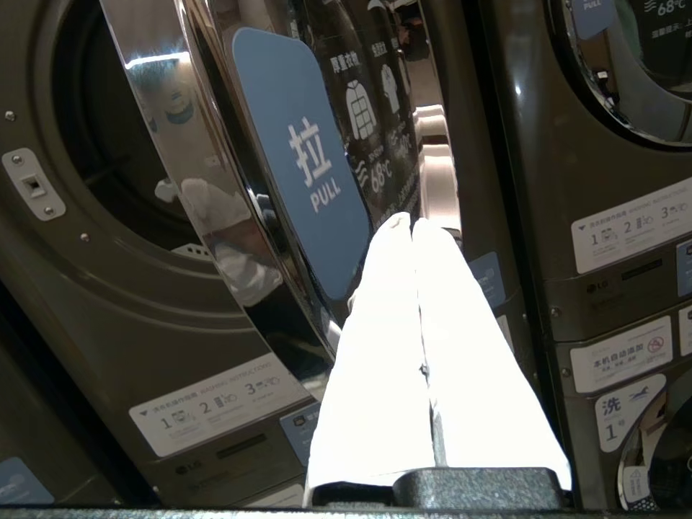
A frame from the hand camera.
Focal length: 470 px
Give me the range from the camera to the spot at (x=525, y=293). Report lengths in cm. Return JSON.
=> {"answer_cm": 83.0}
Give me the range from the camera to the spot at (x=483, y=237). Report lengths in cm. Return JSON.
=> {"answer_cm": 71.3}
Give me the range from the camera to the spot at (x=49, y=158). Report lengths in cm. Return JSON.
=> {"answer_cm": 55.0}
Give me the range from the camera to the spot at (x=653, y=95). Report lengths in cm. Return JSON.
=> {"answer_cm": 65.7}
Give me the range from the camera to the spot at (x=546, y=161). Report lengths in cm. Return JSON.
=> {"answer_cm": 68.2}
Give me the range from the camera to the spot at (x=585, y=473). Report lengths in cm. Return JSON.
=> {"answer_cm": 94.5}
